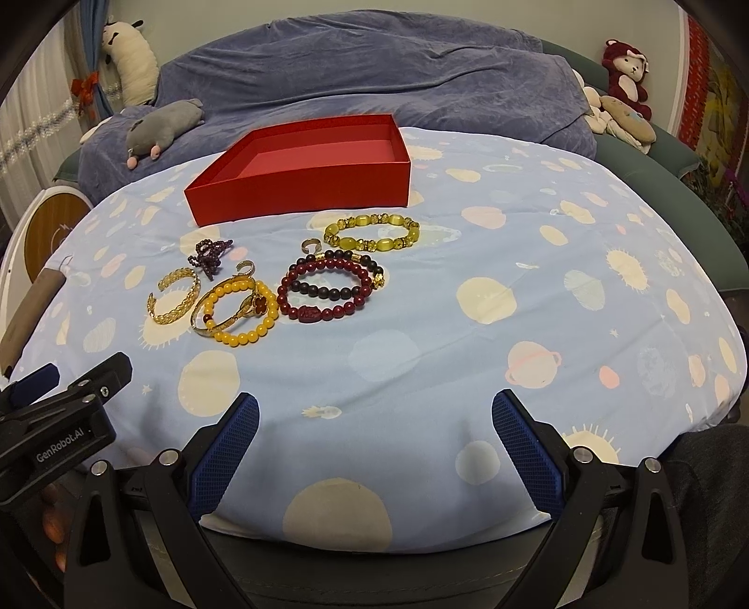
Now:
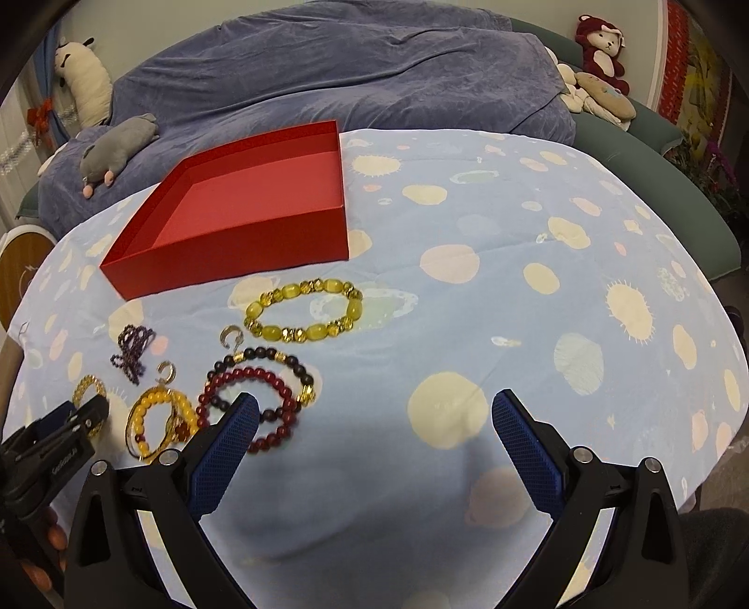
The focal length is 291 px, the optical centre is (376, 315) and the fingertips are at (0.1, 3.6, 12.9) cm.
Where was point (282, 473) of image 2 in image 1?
[354, 333]
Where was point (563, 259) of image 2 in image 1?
[572, 227]
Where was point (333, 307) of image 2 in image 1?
[396, 233]
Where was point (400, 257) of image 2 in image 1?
[446, 209]
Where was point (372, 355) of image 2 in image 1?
[429, 261]
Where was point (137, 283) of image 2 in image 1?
[215, 211]
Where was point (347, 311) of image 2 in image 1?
[408, 234]
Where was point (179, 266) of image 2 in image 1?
[259, 199]
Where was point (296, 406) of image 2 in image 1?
[370, 285]
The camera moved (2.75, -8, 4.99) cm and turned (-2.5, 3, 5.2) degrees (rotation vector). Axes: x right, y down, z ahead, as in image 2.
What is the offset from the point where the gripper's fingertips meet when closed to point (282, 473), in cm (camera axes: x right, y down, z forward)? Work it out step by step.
Same point in image 1: (354, 333)
Lens distortion: too large to triangulate
Depth by eye: about 13.4 cm
Right of the camera: about -5.0 cm
Down from the camera: about 8.5 cm
From the fingertips = (right, down, depth) - fingertips = (-5.0, 8.5, 13.4) - (0.1, 3.6, 12.9) = (-5.1, 4.9, 0.5) cm
Would the fingertips close on that exact spot? no
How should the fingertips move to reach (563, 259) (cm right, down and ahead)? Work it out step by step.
Same point in image 1: (572, 227)
Lens distortion: too large to triangulate
Depth by eye: about 22.2 cm
Right of the camera: about 17.1 cm
Down from the camera: about -5.1 cm
From the fingertips = (right, down, depth) - fingertips = (17.1, -5.1, 22.2) - (0.1, 3.6, 12.9) = (17.0, -8.7, 9.3) cm
Would the fingertips close on that exact spot? no
